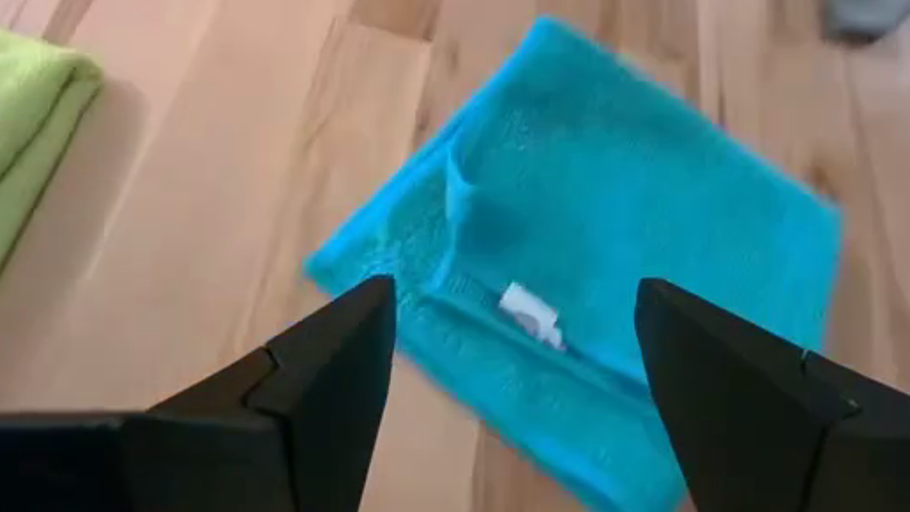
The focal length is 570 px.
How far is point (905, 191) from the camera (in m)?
0.281
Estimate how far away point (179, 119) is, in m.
0.212
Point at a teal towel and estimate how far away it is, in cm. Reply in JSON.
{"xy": [580, 191], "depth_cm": 23.7}
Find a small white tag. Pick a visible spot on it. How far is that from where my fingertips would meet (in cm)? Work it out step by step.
Where the fingertips would meet: pixel (528, 306), depth ≈ 11.0 cm
Small white tag: pixel (536, 316), depth ≈ 21.1 cm
Ahead = object depth - fingertip depth = 21.1 - 11.0 = 10.1 cm
Right of the fingertips ≈ 1.2 cm
Down from the fingertips ≈ 2.2 cm
Total distance = √(ahead² + right² + down²) = √(10.1² + 1.2² + 2.2²) = 10.4 cm
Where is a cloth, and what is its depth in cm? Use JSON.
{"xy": [2, 89], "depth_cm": 18.1}
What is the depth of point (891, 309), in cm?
25.0
